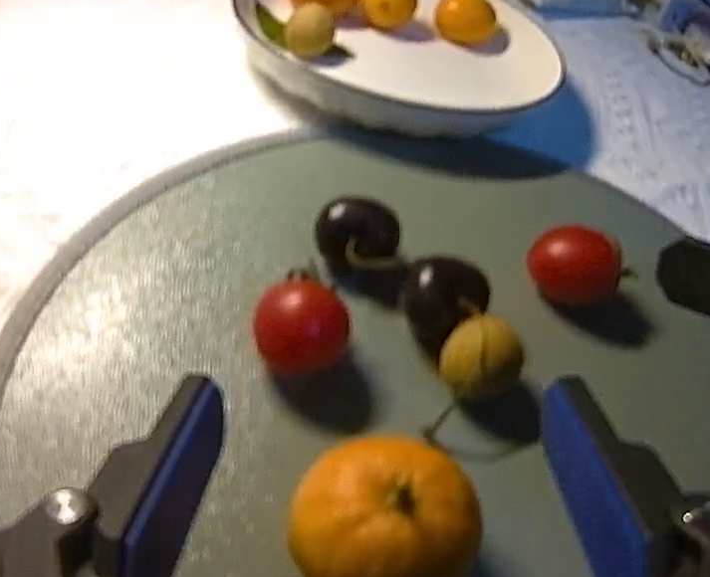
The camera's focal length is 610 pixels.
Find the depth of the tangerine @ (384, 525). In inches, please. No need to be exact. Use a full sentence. In camera coordinates, the tangerine @ (384, 525) has a depth of 5 inches.
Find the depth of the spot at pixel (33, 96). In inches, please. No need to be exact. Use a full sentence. In camera coordinates, the spot at pixel (33, 96) has a depth of 9 inches.
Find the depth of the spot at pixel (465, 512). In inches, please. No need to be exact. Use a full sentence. In camera coordinates, the spot at pixel (465, 512) has a depth of 5 inches.
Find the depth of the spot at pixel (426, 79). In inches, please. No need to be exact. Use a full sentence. In camera coordinates, the spot at pixel (426, 79) has a depth of 12 inches.
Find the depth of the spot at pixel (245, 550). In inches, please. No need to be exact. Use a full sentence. In camera coordinates, the spot at pixel (245, 550) has a depth of 6 inches.
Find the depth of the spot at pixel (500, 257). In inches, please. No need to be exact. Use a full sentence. In camera coordinates, the spot at pixel (500, 257) has a depth of 9 inches.
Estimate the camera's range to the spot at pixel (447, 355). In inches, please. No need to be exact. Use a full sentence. In this image, the depth of the spot at pixel (447, 355) is roughly 7 inches.
